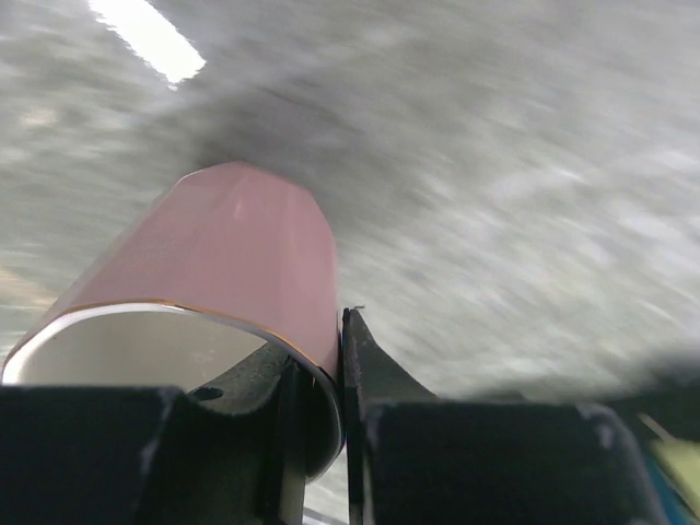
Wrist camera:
Does point x=327, y=444 or point x=310, y=38 sit farther from the camera? Use a full sentence. -> Given point x=327, y=444 and point x=310, y=38, the farther one from the lens is point x=310, y=38.
As seen in the photo, which lies farther from the camera: point x=369, y=300 or point x=517, y=65? Use a full sentence. -> For point x=369, y=300 versus point x=517, y=65, the deeper object is point x=369, y=300.
Can you tell how far point x=615, y=115 is from the camera? Use a full sentence. -> From the viewpoint of this photo, point x=615, y=115 is 0.216 metres away.
